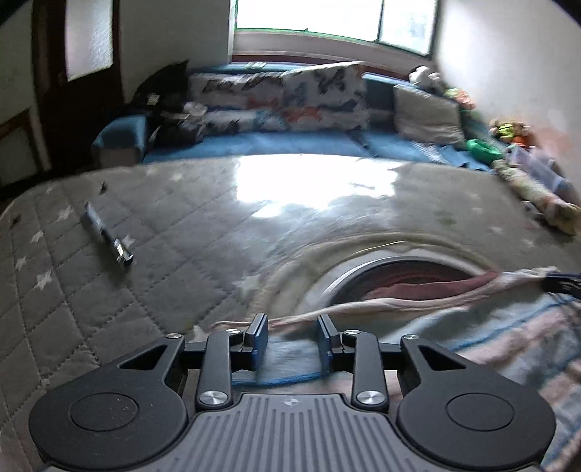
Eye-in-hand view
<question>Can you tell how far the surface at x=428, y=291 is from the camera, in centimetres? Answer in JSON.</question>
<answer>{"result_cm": 21.1}</answer>
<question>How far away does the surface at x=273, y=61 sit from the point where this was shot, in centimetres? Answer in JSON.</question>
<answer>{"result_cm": 168.2}</answer>
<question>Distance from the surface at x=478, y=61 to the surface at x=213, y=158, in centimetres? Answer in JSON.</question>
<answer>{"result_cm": 262.8}</answer>
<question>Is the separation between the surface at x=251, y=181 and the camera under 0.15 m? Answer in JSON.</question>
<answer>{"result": false}</answer>
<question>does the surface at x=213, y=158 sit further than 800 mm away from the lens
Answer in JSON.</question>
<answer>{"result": false}</answer>
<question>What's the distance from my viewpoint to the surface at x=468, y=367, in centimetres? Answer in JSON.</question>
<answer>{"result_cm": 6.3}</answer>
